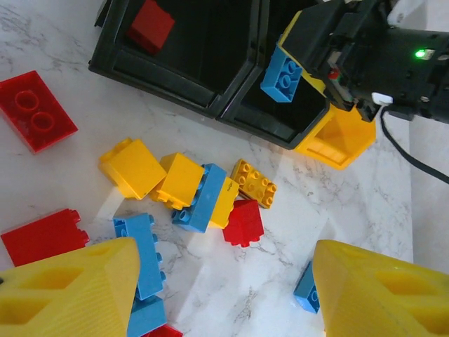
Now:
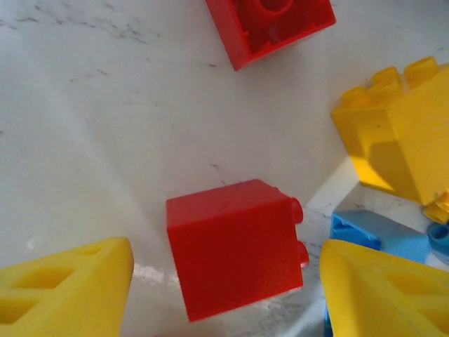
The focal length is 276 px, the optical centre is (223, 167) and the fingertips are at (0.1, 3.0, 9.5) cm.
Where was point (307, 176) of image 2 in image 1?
[92, 201]
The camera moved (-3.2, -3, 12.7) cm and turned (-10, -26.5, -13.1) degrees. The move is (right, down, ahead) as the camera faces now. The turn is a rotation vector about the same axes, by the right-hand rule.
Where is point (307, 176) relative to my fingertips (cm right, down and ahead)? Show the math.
Same point in image 1: (92, 201)
Lens distortion: small
With the camera's turn undone = (92, 201) rotated by (10, 26.5, 13.1) degrees = (229, 138)
Parallax in x = 229 - 307 = -78 px
Pixels from centre = 229 - 223 = 6 px
Depth = (focal length · move right - pixels from centre · move ahead) / parallax = (276 · (-3.2) - 6 · 12.7) / (-78) = (-883.2 - 76.2) / (-78) = -959.4 / (-78) = 12.3 cm
Right of the camera = (x - centre x) · depth / focal length = (307 - 223) · 12.3 / 276 = 3.7 cm
Down from the camera = (y - centre y) · depth / focal length = (176 - 167) · 12.3 / 276 = 0.4 cm
From the fingertips = (right, down, depth) - fingertips = (3.7, 0.4, 12.3) - (0.1, 3.0, 9.5) = (3.6, -2.6, 2.8) cm
Would closing now pinch that exact spot? no
